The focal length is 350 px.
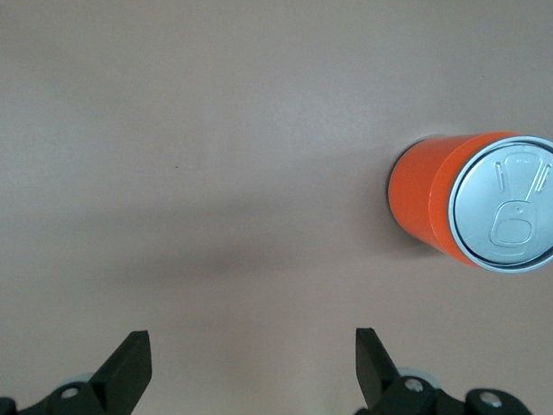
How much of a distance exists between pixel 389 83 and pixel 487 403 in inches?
22.51

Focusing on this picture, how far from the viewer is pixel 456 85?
0.59 m

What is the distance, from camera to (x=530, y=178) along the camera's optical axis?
40.6 cm

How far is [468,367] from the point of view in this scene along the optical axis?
66.5 centimetres

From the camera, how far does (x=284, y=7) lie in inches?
22.34

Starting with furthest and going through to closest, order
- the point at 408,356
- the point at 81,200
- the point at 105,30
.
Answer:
the point at 408,356
the point at 81,200
the point at 105,30

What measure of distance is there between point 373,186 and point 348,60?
21.5cm

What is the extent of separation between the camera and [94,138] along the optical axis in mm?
600

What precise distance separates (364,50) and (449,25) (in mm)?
146

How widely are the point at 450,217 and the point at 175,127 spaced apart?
0.45 m

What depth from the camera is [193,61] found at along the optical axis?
58.1 cm

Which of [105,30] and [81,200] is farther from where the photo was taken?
[81,200]

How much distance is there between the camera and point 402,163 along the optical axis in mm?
571

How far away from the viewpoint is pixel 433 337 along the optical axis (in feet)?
2.15

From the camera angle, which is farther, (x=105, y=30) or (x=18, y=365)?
(x=18, y=365)

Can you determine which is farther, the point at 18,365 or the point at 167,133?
the point at 18,365

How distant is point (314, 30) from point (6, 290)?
0.72m

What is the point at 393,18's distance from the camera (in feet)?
1.87

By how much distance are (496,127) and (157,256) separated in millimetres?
638

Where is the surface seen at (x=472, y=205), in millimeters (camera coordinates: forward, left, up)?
(413, -233, 3)

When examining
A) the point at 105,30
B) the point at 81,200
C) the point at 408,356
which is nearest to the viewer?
the point at 105,30

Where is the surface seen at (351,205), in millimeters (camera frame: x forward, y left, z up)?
(618, -132, 4)

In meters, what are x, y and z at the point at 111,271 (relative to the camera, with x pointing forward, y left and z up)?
(0.636, 0.303, -0.117)
